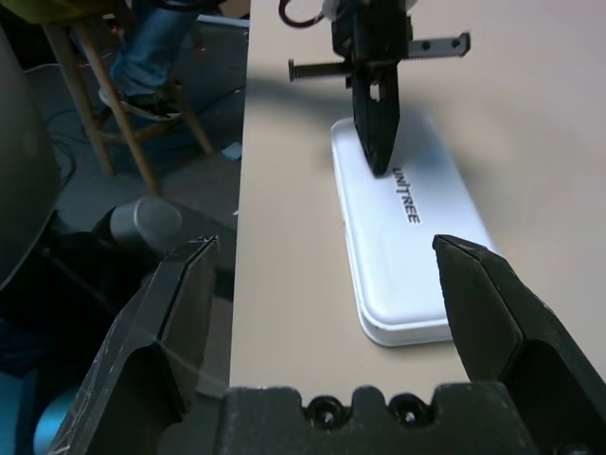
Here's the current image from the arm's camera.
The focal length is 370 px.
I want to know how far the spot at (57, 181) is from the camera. 29.8 cm
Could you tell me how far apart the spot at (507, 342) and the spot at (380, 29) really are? 22.1 cm
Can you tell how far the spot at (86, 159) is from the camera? 166.5 cm
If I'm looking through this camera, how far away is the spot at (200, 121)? 178.0 cm
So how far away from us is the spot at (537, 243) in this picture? 24.4 cm
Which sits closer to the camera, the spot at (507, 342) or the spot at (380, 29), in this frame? The spot at (507, 342)
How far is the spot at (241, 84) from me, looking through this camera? 197.2 cm
